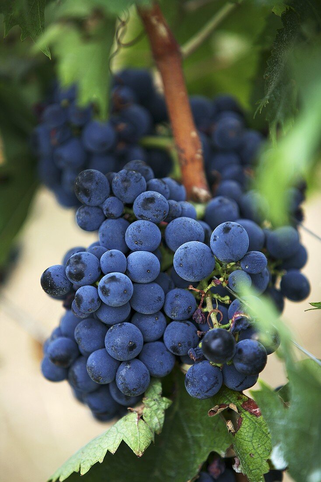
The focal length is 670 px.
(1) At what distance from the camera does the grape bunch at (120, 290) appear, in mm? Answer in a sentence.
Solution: Measured from the camera, the grape bunch at (120, 290) is 210 mm away.
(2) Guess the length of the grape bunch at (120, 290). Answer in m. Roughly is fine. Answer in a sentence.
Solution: Lengthwise, the grape bunch at (120, 290) comes in at around 0.09 m.
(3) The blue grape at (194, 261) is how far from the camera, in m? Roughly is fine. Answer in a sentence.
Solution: Looking through the camera, the blue grape at (194, 261) is about 0.21 m away.
